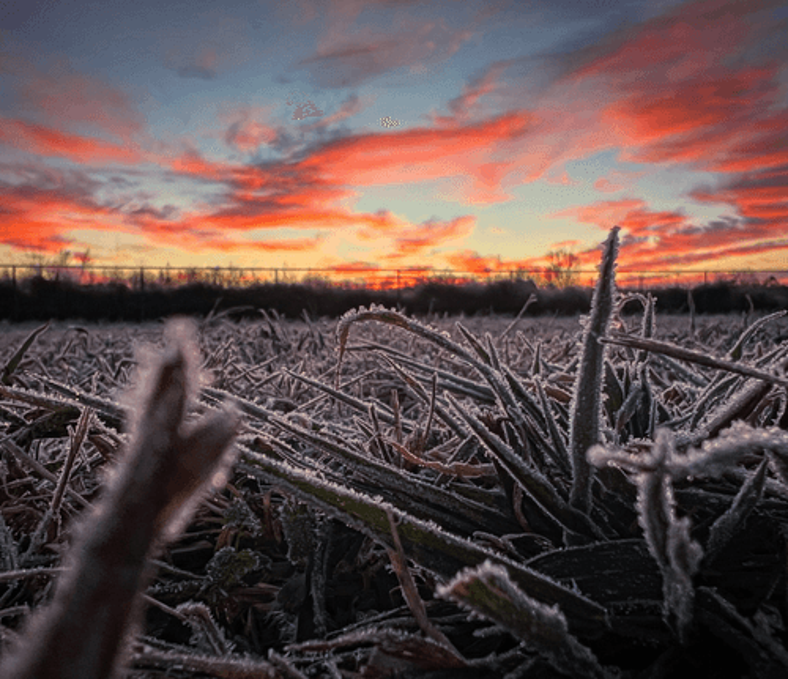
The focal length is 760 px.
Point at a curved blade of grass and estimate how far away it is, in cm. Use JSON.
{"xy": [421, 539], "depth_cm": 12.5}
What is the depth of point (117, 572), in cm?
6.7
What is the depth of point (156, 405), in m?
0.069
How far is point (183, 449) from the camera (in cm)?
6.8
